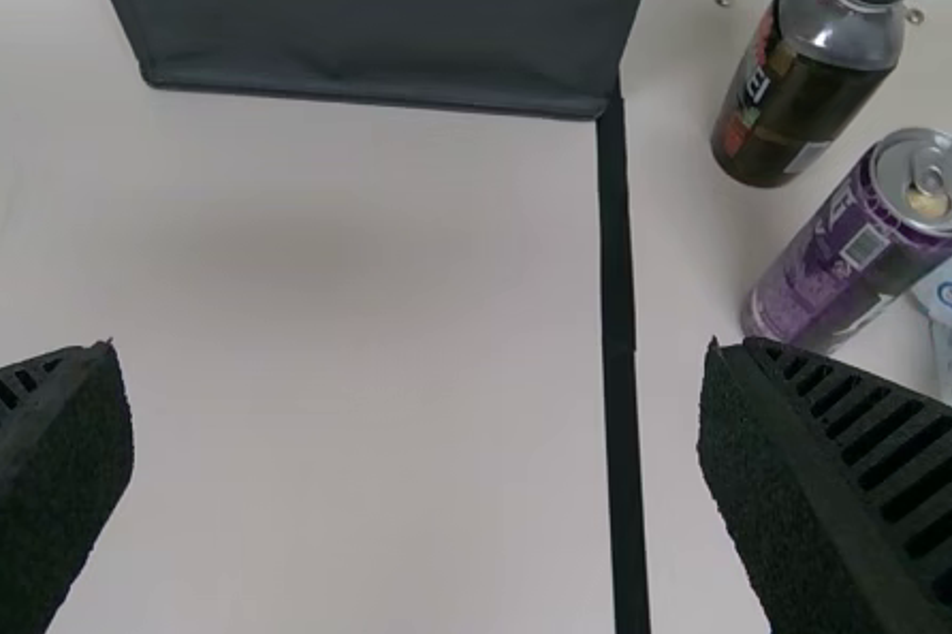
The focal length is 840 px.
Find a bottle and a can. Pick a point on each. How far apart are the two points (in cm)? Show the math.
Bottle: pixel (816, 67), depth ≈ 42.9 cm
Can: pixel (869, 235), depth ≈ 36.1 cm
Offset in the image plane ≈ 9.3 cm
Depth offset = 42.9 - 36.1 = 6.8 cm
Total distance = sqrt(offset in the image plane^2 + depth offset^2) = sqrt(9.3^2 + 6.8^2) = 11.5 cm
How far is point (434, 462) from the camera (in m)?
0.441
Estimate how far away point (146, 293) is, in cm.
46.9
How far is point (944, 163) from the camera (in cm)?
35.9
